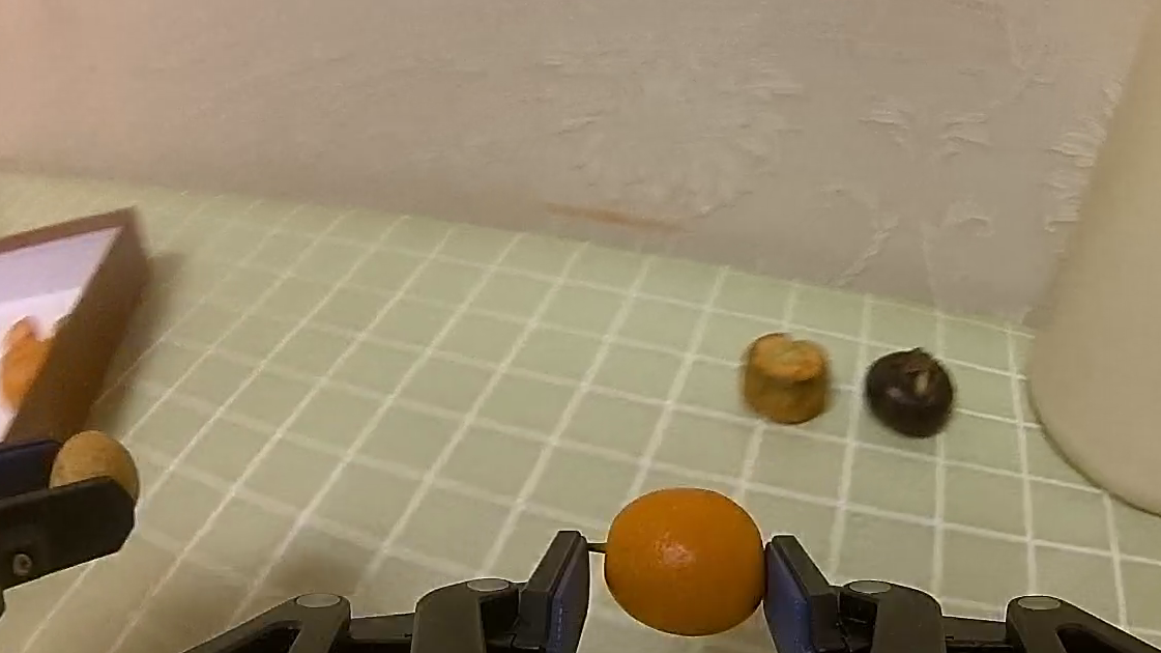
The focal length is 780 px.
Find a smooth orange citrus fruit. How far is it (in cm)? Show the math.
Position in the image: (680, 550)
Edges: (684, 488), (684, 634)
Apparent span = 634 - 488 = 146 px
True span ≈ 2.6 cm
Depth = focal length · true span / apparent span = 780 · 2.6 / 146 = 13.9 cm
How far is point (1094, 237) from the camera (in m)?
0.271
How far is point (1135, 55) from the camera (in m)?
0.292
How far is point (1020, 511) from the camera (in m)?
0.278
